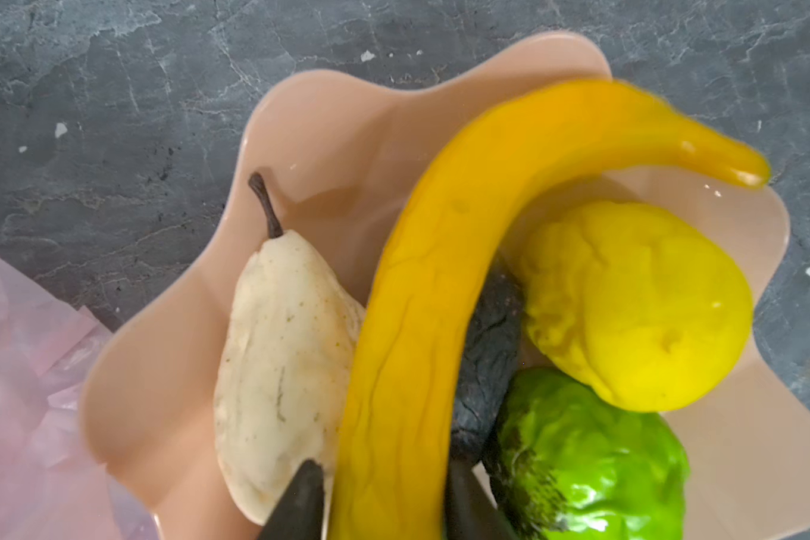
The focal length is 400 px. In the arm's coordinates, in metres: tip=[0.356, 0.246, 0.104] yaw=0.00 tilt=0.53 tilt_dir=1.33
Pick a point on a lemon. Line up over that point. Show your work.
Lemon: pixel (639, 299)
Spot straight below the gripper: (383, 479)
Offset right in the picture: about 0.079 m
Offset up in the picture: about 0.037 m
Picture right, in the arm's axes = (cos(yaw), sin(yaw)) = (cos(0.00), sin(0.00)) = (1.000, 0.000)
Picture up, in the arm's axes = (-sin(yaw), cos(yaw)) = (0.000, 1.000)
Move = offset right * picture right + offset up * picture up = 0.079 * (1.000, 0.000) + 0.037 * (0.000, 1.000) = (0.079, 0.037) m
New position = tip + move = (0.356, 0.246) + (0.079, 0.037) = (0.435, 0.283) m
Distance to move = sqrt(0.079^2 + 0.037^2) = 0.087 m
Lined up to begin with (within 0.02 m)? 0.087 >= 0.02, so no
